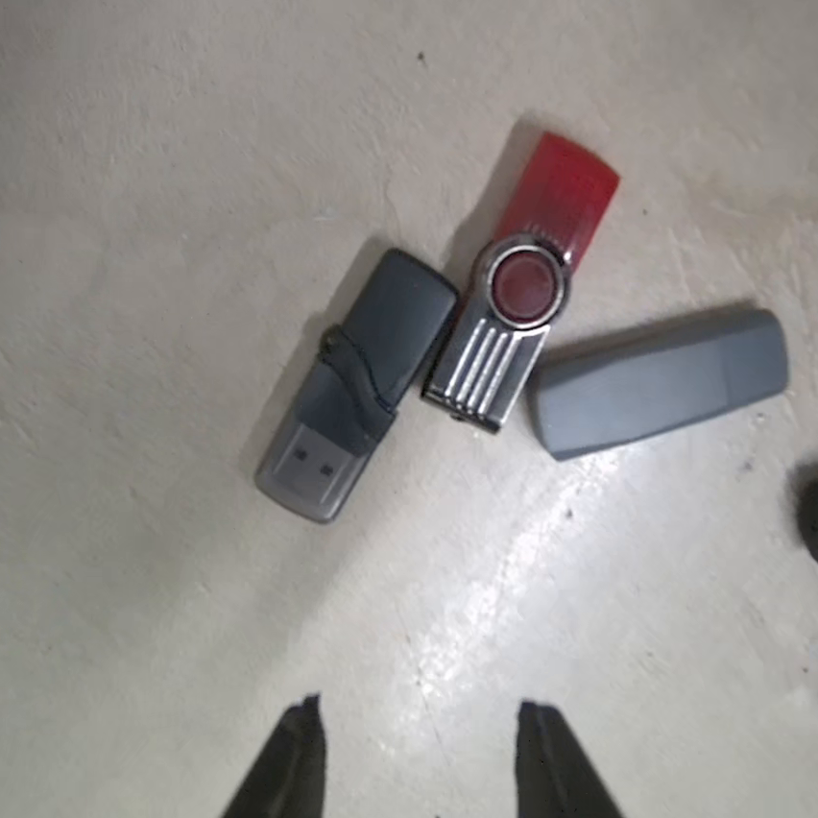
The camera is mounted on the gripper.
How long is the black flash drive located at (375, 351) please, in meters?
about 0.053 m

Quick check: width of the black flash drive located at (375, 351), in meters?
about 0.018 m

How far does the camera sit from the black flash drive located at (375, 351), in meters?
about 0.126 m

